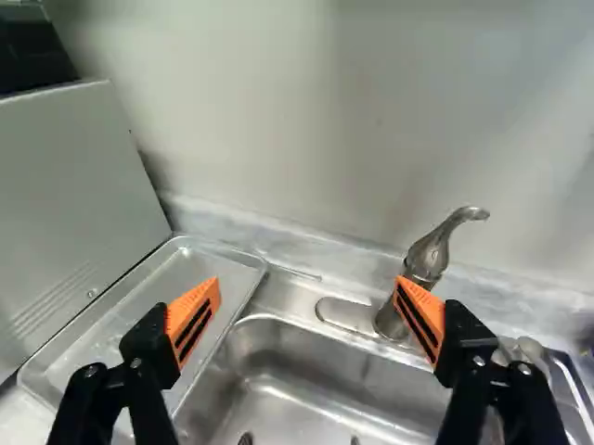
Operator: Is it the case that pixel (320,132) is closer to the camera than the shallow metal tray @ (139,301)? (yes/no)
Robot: yes
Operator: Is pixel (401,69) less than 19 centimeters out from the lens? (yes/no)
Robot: no
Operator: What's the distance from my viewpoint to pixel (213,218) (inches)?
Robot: 18.5 inches
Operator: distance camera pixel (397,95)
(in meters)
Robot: 0.272 meters
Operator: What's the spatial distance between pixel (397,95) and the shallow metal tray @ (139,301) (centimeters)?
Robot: 51.5 centimeters
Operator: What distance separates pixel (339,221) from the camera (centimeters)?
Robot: 41.1 centimeters
